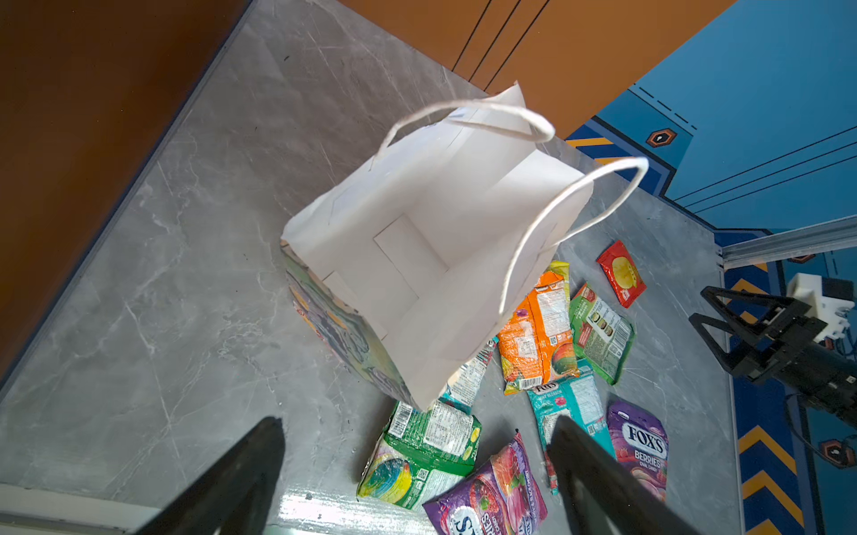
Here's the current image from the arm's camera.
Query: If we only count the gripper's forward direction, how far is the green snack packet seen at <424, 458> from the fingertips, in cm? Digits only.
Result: 16.1
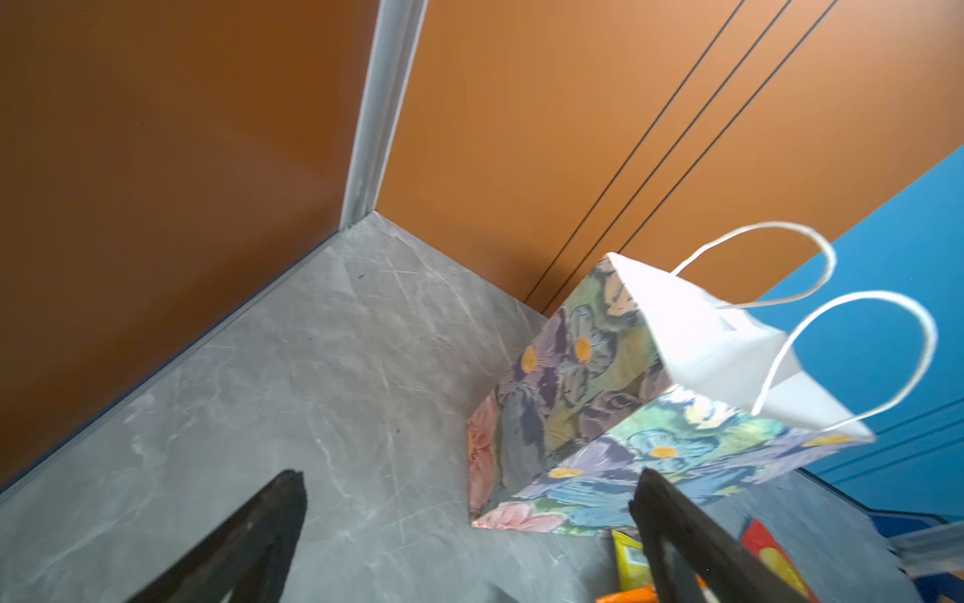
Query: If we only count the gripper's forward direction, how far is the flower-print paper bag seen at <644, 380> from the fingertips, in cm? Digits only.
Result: 9.4
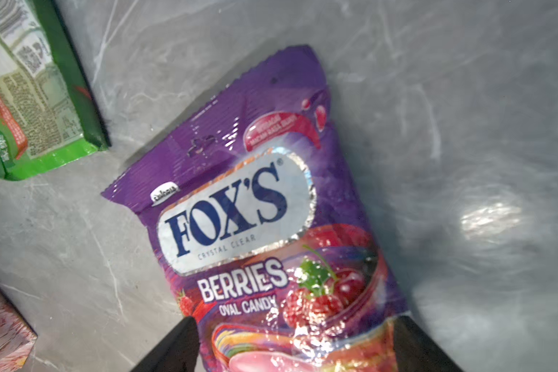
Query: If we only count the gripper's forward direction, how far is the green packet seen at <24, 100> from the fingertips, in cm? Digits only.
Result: 10.1
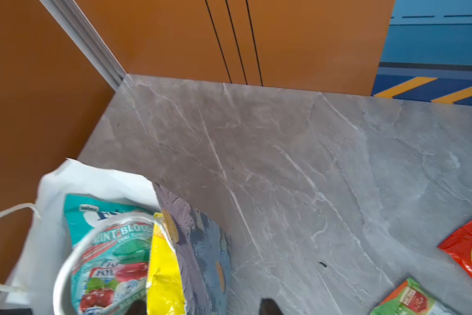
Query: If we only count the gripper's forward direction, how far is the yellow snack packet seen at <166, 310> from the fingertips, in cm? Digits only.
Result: 9.5
